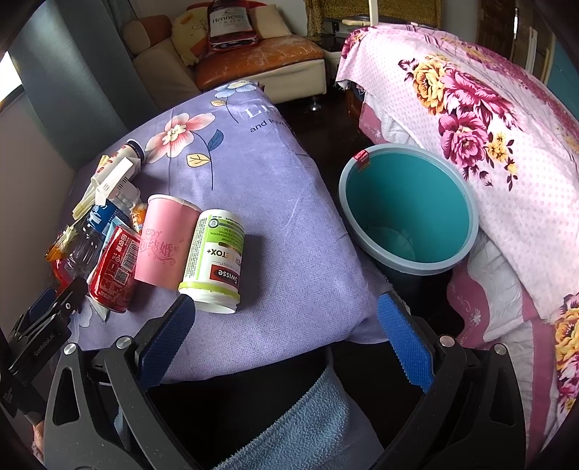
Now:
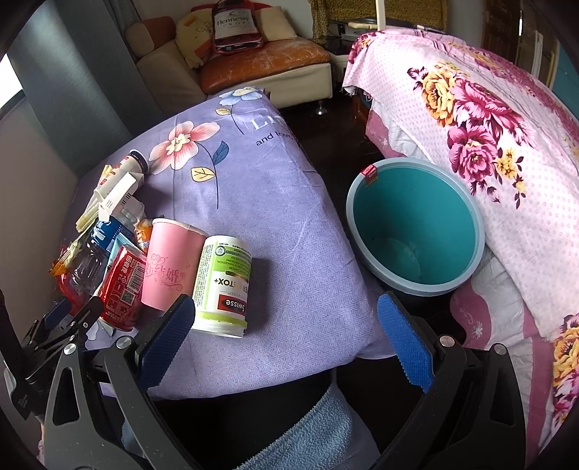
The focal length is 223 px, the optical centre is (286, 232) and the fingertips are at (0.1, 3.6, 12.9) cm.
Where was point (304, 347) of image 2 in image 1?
[298, 322]
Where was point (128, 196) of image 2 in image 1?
[124, 180]
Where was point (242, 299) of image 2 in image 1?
[235, 271]
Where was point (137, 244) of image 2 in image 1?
[132, 227]
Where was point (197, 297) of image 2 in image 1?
[190, 268]
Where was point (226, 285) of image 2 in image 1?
[218, 255]
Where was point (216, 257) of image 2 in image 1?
[209, 229]
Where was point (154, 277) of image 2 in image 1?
[148, 252]
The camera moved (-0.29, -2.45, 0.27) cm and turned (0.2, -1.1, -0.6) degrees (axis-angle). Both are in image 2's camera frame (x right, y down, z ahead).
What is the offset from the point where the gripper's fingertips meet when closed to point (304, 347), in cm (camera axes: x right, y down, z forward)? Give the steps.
Same point in image 1: (298, 322)
Lens distortion: too large to triangulate
Estimated depth ~ 18.3 cm
Right of the camera ~ 1.6 cm
Down from the camera ~ 10.5 cm
From the fingertips = (right, down, depth) - fingertips = (1.6, 10.5, 18.3) - (0.1, 3.6, 12.9) = (1.5, 6.9, 5.4) cm
Would the fingertips close on that exact spot? no
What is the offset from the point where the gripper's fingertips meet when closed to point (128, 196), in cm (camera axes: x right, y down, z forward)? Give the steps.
Same point in image 1: (124, 180)
Lens distortion: too large to triangulate
Estimated depth ~ 24.1 cm
Right of the camera ~ -21.2 cm
Down from the camera ~ -4.9 cm
From the fingertips = (right, down, depth) - fingertips = (-21.2, -4.9, 24.1) - (0.1, 3.6, 12.9) = (-21.3, -8.5, 11.2) cm
Would the fingertips close on that exact spot? no
